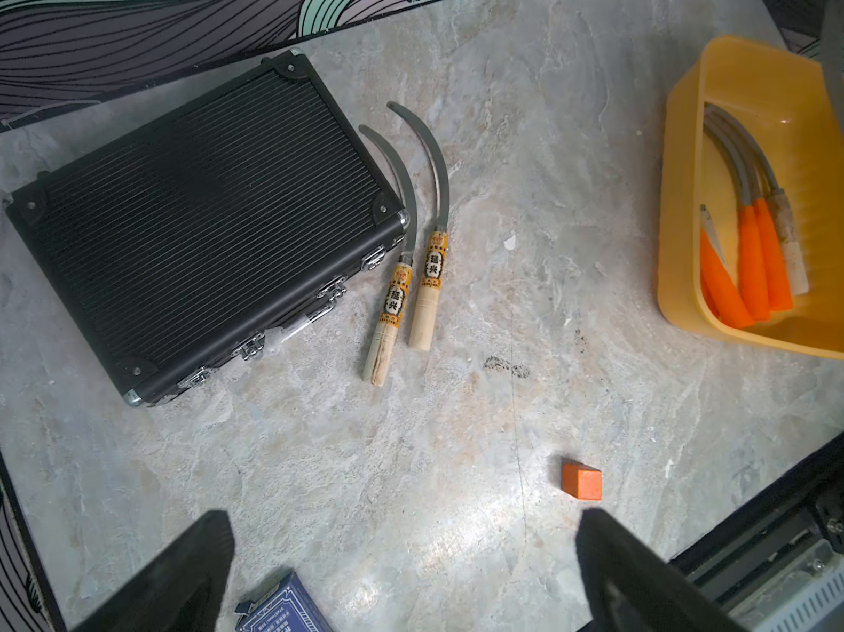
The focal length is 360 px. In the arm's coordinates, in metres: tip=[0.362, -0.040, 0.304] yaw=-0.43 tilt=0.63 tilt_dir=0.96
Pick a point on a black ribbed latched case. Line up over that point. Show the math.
Black ribbed latched case: at (198, 233)
Going straight down, the gripper lands at: (366, 411)
Error right in the image ≈ -0.156 m
Error up in the image ≈ 0.156 m
Image right, in the arm's axes = (cos(yaw), sin(yaw)) = (cos(-0.43), sin(-0.43)) = (0.909, -0.417)
Image up, in the arm's axes = (-sin(yaw), cos(yaw)) = (0.417, 0.909)
Move = error right × image right + error up × image up = -0.156 × (0.909, -0.417) + 0.156 × (0.417, 0.909) = (-0.077, 0.207) m
New position = tip + move = (0.362, -0.040) + (-0.077, 0.207) = (0.285, 0.167) m
Distance to move = √((-0.077)² + 0.207²) = 0.221 m
Lined up already (within 0.02 m)? 0.221 ≥ 0.02, so no
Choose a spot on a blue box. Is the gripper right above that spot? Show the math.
Blue box: at (283, 610)
Going straight down, the gripper lands at: (366, 411)
Error right in the image ≈ -0.076 m
Error up in the image ≈ -0.168 m
Image right, in the arm's axes = (cos(yaw), sin(yaw)) = (cos(-0.43), sin(-0.43)) = (0.909, -0.417)
Image up, in the arm's axes = (-sin(yaw), cos(yaw)) = (0.417, 0.909)
Move = error right × image right + error up × image up = -0.076 × (0.909, -0.417) + (-0.168) × (0.417, 0.909) = (-0.139, -0.121) m
New position = tip + move = (0.362, -0.040) + (-0.139, -0.121) = (0.223, -0.161) m
Distance to move = √((-0.139)² + (-0.121)²) = 0.184 m
Lined up (within 0.02 m)? 0.184 ≥ 0.02, so no
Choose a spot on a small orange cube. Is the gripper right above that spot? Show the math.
Small orange cube: at (582, 479)
Going straight down, the gripper lands at: (366, 411)
Error right in the image ≈ 0.232 m
Error up in the image ≈ -0.067 m
Image right, in the arm's axes = (cos(yaw), sin(yaw)) = (cos(-0.43), sin(-0.43)) = (0.909, -0.417)
Image up, in the arm's axes = (-sin(yaw), cos(yaw)) = (0.417, 0.909)
Move = error right × image right + error up × image up = 0.232 × (0.909, -0.417) + (-0.067) × (0.417, 0.909) = (0.183, -0.158) m
New position = tip + move = (0.362, -0.040) + (0.183, -0.158) = (0.545, -0.198) m
Distance to move = √(0.183² + (-0.158)²) = 0.242 m
Lined up (within 0.02 m)? 0.242 ≥ 0.02, so no
